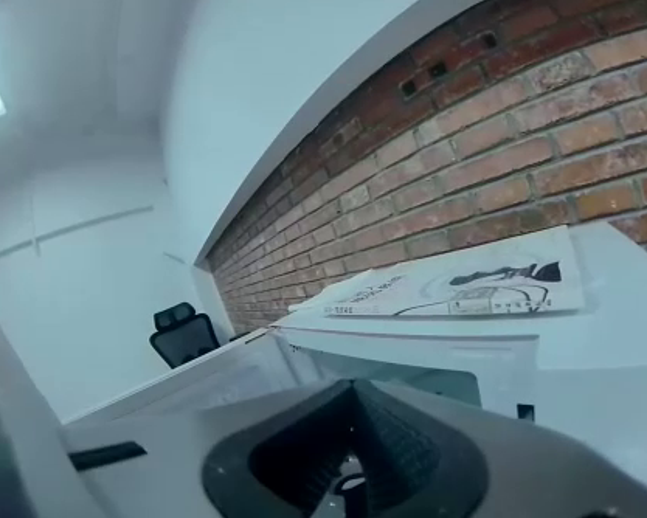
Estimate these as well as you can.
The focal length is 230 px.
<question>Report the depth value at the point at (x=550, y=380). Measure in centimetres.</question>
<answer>6.6 centimetres.</answer>
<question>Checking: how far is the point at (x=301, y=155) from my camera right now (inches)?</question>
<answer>30.4 inches.</answer>
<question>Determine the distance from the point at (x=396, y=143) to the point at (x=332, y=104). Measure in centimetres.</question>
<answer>19.1 centimetres.</answer>
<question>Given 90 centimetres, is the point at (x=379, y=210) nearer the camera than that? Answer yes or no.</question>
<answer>Yes.</answer>
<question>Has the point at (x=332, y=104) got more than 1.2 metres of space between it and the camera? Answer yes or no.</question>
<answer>No.</answer>
